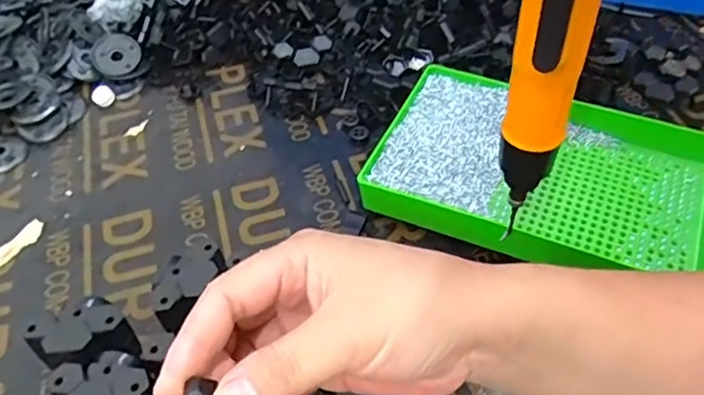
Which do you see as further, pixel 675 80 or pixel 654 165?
pixel 675 80

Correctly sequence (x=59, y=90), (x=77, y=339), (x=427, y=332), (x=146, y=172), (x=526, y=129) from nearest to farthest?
(x=427, y=332) → (x=526, y=129) → (x=77, y=339) → (x=146, y=172) → (x=59, y=90)

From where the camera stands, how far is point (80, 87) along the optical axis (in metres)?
0.60

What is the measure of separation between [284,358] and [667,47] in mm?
514

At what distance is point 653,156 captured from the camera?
47.7cm

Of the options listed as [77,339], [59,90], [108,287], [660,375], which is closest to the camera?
[660,375]

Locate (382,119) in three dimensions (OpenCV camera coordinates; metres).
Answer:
(0.027, -0.069, 0.540)

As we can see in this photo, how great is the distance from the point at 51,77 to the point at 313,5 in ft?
0.85

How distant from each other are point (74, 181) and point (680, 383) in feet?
1.52

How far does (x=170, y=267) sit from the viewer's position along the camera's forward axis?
418 millimetres

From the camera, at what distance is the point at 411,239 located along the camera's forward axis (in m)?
0.47

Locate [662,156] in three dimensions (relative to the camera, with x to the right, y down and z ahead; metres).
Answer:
(0.248, -0.033, 0.475)

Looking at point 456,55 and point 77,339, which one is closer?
point 77,339

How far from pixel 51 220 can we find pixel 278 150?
18.2 cm

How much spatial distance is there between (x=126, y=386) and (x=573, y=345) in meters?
0.24

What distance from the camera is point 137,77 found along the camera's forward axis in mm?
596

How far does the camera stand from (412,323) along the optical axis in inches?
9.43

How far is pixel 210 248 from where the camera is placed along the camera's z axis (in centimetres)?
41.9

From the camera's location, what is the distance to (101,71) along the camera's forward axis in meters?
0.60

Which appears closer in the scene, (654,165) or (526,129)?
(526,129)

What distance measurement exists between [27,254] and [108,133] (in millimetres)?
134

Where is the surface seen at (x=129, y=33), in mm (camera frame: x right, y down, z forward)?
(-220, -163, 630)

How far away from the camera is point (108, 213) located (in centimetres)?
49.8
